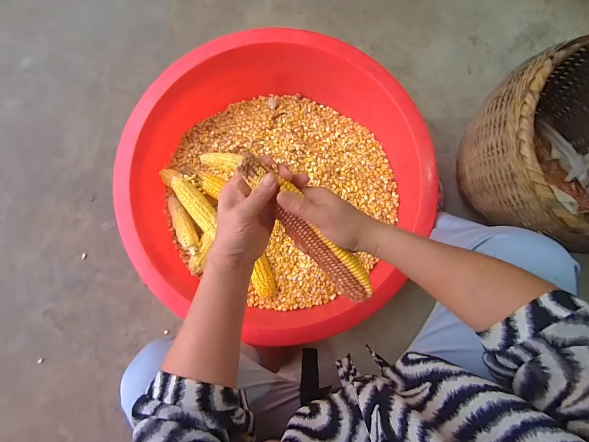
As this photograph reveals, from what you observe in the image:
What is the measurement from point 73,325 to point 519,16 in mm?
1558

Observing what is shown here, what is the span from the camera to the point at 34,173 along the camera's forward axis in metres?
0.802

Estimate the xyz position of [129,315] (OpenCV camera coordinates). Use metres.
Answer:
(-0.449, 0.257, 0.743)

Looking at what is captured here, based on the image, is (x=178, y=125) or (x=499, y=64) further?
(x=499, y=64)

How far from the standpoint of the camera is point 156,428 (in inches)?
10.22

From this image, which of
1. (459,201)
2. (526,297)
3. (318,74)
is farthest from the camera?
(459,201)

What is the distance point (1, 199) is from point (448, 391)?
1.151m

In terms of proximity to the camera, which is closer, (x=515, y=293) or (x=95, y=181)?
(x=515, y=293)

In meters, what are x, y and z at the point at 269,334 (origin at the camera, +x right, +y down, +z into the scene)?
(-0.052, 0.231, 0.557)

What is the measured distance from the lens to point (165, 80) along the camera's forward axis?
63.7cm

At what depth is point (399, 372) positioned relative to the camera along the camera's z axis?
0.349 meters

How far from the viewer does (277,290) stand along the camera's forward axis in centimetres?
65.9

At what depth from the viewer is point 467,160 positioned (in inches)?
24.50

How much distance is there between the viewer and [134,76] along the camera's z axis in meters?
0.812

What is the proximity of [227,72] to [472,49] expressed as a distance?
0.742 meters

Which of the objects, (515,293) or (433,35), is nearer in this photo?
(515,293)

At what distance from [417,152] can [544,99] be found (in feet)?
1.370

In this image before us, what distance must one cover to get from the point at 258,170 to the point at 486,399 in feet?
0.987

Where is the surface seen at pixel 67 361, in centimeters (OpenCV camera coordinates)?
(-60.9, 37.7, 73.5)

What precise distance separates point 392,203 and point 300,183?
0.434m

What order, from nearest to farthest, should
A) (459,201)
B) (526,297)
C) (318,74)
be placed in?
(526,297), (318,74), (459,201)

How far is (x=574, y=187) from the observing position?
0.689m

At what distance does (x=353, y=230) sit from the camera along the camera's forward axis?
0.302 meters
